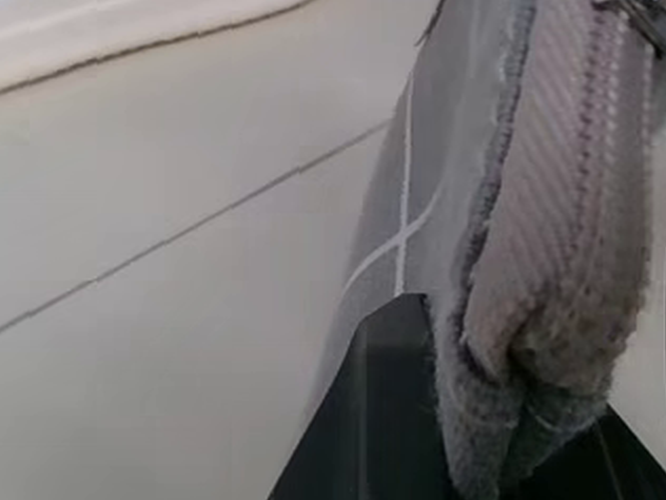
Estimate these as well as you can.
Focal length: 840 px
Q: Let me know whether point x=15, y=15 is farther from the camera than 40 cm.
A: no
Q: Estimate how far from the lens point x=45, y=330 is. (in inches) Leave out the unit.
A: 8.7
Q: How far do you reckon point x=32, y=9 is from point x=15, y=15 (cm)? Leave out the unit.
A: 0.7
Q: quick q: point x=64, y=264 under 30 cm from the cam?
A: yes
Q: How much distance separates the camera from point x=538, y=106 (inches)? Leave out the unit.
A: 2.6
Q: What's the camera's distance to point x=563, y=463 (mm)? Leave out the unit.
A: 64
